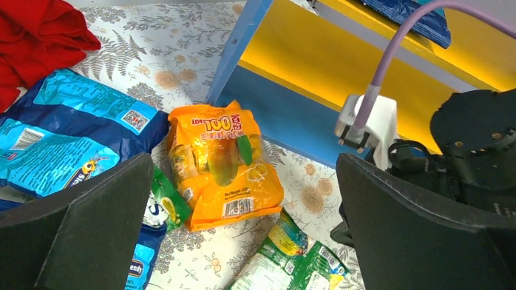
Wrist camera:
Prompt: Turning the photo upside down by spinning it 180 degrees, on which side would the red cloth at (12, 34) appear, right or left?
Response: right

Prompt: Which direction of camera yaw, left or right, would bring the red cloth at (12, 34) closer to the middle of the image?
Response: left

